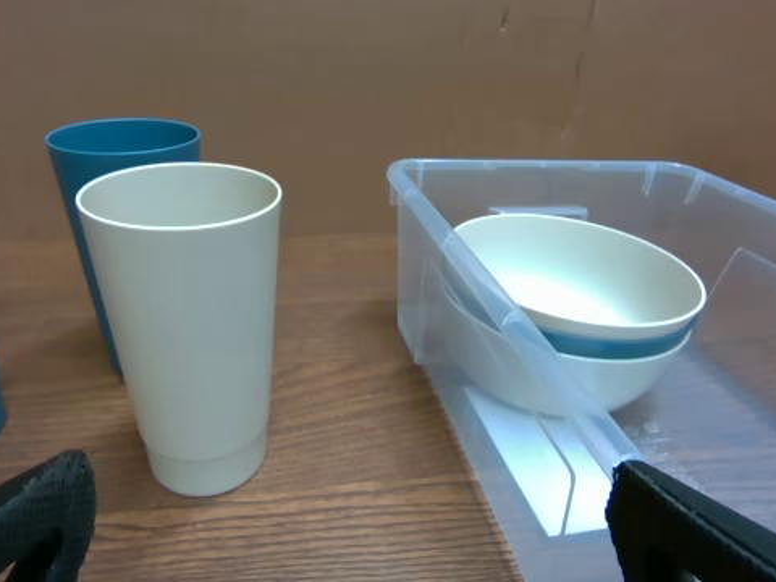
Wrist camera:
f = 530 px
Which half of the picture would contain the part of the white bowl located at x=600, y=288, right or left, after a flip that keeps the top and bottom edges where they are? left
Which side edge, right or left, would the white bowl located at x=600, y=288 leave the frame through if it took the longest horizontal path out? left
